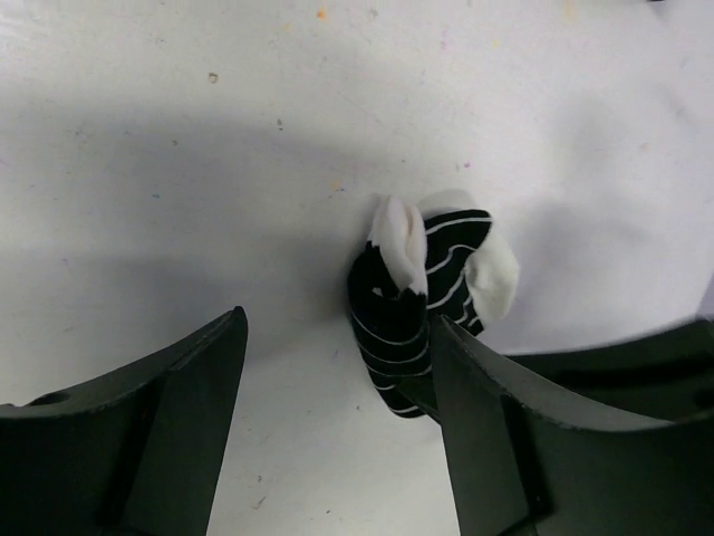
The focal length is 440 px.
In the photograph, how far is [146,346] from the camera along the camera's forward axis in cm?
14.7

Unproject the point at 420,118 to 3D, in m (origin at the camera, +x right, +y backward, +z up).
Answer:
(0.027, -0.183, 0.064)

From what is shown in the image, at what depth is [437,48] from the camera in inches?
6.95

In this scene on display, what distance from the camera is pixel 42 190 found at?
117 mm

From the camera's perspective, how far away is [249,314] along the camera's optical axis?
0.545 feet

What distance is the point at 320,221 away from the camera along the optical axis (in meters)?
0.171

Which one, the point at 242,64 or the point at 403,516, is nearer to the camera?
the point at 242,64

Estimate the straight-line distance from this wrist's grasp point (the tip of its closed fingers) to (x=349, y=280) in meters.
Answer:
0.038

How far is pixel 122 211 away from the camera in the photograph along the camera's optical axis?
5.10 inches

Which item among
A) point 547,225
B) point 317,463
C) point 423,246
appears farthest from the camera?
point 547,225

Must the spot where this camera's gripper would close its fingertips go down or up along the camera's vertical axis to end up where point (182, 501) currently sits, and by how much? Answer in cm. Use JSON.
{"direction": "down", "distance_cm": 3.4}

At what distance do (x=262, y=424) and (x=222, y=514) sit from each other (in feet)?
0.147

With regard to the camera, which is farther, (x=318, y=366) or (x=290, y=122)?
(x=318, y=366)

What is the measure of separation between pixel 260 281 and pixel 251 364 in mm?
36

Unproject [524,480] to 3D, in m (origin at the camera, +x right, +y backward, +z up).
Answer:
(0.026, -0.067, -0.032)

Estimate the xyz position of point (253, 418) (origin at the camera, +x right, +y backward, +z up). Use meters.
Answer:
(-0.043, -0.183, -0.062)

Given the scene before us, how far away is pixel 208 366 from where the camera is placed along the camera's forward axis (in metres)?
0.111

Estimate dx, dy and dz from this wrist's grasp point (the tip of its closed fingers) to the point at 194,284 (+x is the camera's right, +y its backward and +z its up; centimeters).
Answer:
(-4.9, 0.0, 1.3)

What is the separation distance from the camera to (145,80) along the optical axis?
0.402ft

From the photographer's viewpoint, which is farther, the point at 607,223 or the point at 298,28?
the point at 607,223

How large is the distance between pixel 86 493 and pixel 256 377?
113 millimetres

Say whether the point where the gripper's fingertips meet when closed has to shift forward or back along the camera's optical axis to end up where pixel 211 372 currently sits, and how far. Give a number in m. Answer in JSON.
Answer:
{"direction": "back", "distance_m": 0.036}

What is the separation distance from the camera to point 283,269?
168 mm

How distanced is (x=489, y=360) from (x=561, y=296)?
9.19 inches

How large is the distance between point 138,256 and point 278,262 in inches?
1.92

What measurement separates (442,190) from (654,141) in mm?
211

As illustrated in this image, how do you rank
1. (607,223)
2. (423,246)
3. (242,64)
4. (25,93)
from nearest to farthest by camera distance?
(25,93)
(242,64)
(423,246)
(607,223)
